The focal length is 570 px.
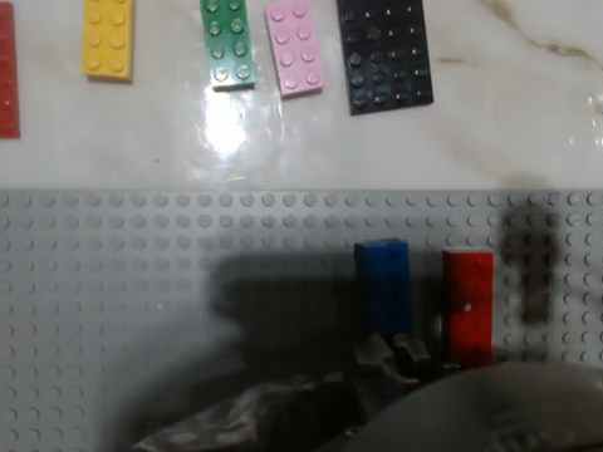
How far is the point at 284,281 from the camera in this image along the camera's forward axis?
21.7 centimetres

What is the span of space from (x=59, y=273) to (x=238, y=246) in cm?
6.6

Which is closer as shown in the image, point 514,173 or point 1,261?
point 1,261

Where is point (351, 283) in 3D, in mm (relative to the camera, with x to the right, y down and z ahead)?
(19, 22, 220)

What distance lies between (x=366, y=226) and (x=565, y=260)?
3.23 inches

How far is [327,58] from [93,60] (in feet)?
0.277

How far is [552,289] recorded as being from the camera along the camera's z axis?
0.755 ft

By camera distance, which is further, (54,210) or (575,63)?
(575,63)

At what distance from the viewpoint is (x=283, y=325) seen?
21.8 centimetres

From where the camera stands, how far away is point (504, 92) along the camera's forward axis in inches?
8.85

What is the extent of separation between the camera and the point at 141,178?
8.27 inches

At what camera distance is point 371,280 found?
0.182 meters

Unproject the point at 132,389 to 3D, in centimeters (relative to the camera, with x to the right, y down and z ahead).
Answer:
(-6.4, 6.2, 21.3)

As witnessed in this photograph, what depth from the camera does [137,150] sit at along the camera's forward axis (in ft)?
0.687

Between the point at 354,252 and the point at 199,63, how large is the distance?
9.1 cm

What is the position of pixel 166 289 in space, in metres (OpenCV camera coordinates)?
(-0.051, 0.024, 0.212)

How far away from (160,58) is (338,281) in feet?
0.351

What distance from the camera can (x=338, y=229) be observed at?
0.219 metres

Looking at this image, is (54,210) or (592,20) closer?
(54,210)

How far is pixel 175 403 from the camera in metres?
0.215

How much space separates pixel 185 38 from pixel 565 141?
153 mm
